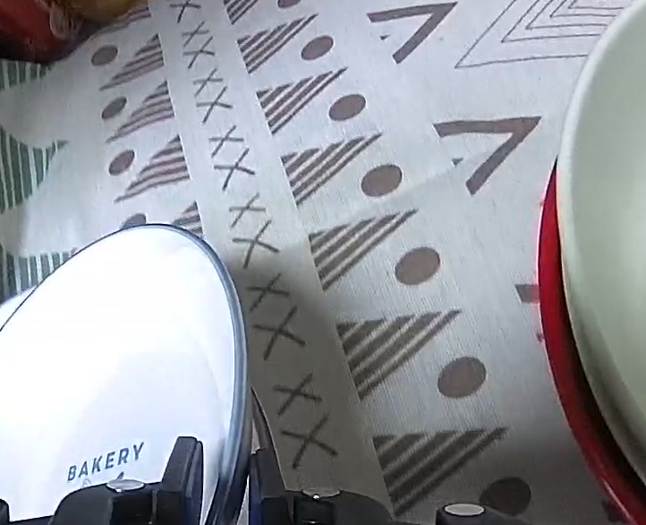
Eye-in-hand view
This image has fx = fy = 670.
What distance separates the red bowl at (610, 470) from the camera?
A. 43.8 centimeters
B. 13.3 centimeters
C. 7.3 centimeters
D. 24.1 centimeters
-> B. 13.3 centimeters
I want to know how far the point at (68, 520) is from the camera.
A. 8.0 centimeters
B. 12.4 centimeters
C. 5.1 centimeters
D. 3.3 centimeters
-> A. 8.0 centimeters
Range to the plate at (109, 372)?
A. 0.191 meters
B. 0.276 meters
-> A. 0.191 meters
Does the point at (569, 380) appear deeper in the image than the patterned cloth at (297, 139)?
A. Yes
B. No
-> B. No
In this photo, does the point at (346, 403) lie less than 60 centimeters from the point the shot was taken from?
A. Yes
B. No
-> A. Yes
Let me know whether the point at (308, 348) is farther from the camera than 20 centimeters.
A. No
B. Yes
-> B. Yes
